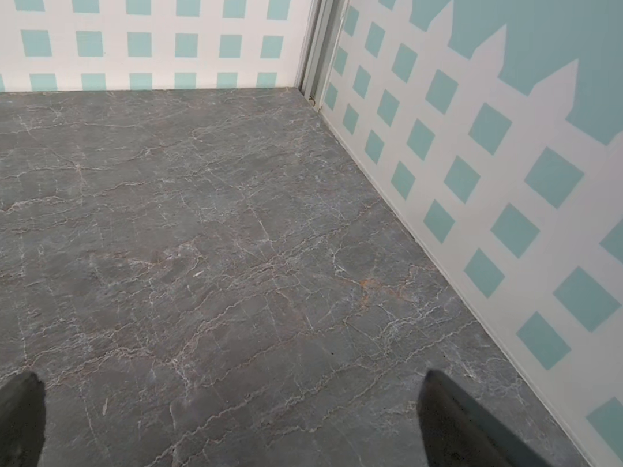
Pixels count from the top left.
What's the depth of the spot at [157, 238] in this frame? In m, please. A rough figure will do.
about 0.29m
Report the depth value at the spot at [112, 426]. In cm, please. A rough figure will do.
about 20cm
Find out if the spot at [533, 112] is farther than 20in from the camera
nope
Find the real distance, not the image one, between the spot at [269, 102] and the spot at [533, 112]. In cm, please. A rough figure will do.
about 28cm
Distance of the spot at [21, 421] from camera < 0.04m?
nope
